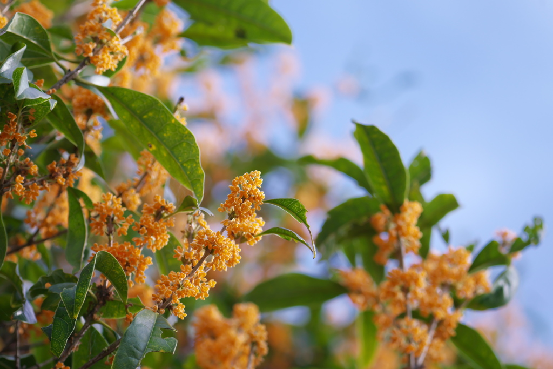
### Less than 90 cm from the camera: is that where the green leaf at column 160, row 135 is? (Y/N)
Y

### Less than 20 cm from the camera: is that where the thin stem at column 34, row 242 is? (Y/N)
N

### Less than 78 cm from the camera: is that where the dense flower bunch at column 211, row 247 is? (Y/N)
Y

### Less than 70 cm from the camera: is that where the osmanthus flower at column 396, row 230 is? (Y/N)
Y

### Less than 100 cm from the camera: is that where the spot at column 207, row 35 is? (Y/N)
Y

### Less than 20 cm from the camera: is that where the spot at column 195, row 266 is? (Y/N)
N

